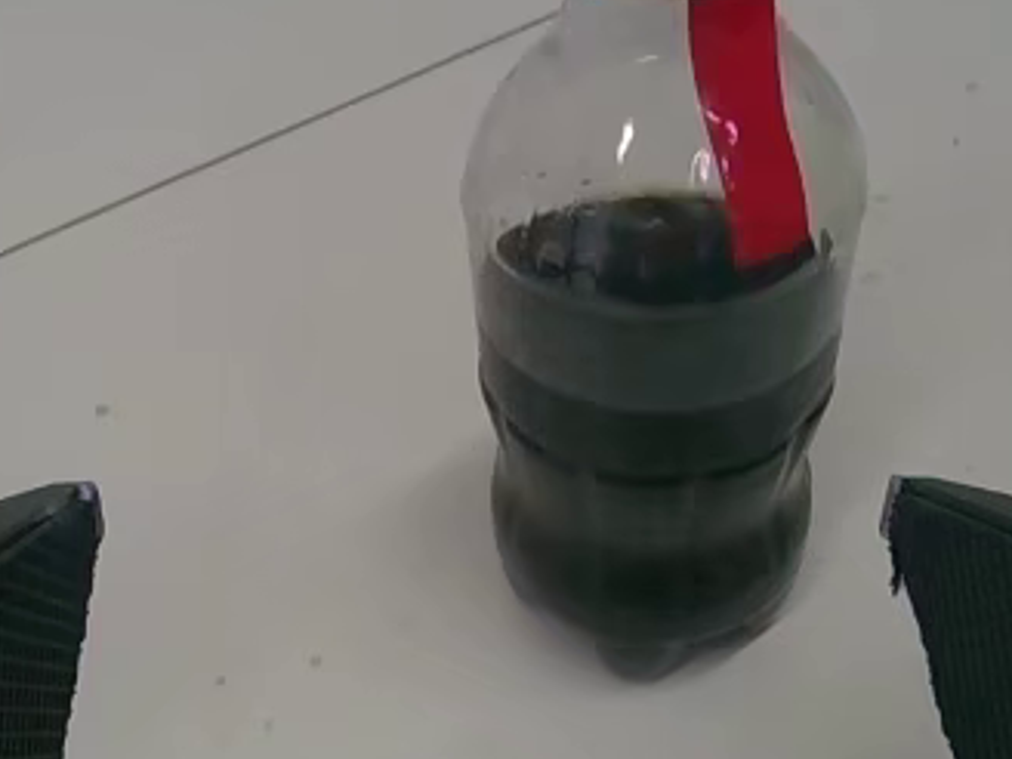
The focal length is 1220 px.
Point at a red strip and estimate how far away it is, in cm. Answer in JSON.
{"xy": [729, 23], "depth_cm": 14.7}
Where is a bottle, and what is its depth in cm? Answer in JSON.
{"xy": [661, 199], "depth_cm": 15.9}
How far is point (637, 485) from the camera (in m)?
0.19
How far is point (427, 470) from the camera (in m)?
0.26
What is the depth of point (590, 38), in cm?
15.6
